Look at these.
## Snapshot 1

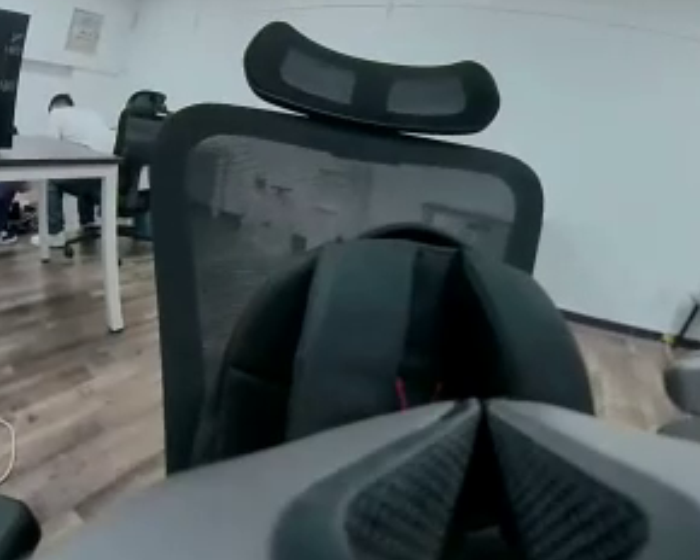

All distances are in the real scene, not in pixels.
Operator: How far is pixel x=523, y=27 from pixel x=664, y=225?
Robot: roughly 174 centimetres
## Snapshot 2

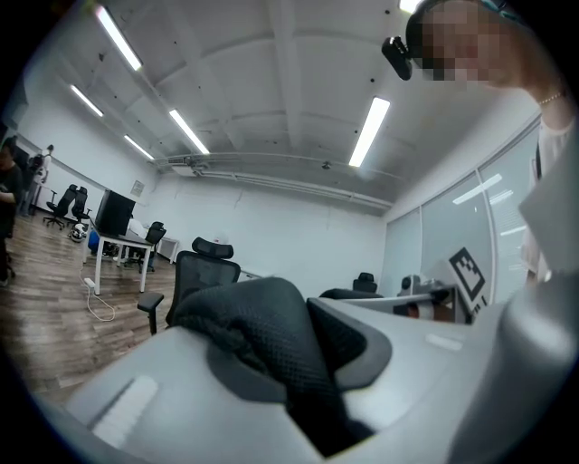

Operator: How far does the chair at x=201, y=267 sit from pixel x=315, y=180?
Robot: roughly 311 centimetres
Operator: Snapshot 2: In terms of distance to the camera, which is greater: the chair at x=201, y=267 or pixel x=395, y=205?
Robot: pixel x=395, y=205
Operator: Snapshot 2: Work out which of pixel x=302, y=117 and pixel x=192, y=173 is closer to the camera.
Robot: pixel x=302, y=117
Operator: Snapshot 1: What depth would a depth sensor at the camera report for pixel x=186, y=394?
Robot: roughly 44 centimetres
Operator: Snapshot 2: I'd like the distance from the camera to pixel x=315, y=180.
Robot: roughly 331 centimetres
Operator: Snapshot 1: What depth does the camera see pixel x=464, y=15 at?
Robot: roughly 216 centimetres
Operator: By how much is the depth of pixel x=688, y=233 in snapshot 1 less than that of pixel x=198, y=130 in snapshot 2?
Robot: 108 centimetres
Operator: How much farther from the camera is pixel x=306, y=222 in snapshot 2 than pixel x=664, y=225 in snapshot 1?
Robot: 156 centimetres
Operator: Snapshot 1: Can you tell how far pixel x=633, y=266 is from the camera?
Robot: roughly 191 centimetres
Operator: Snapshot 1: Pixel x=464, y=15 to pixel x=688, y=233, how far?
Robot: roughly 228 centimetres
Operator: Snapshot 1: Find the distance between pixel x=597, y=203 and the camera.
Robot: roughly 195 centimetres
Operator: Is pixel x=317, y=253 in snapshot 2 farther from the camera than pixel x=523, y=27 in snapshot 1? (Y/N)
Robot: Y
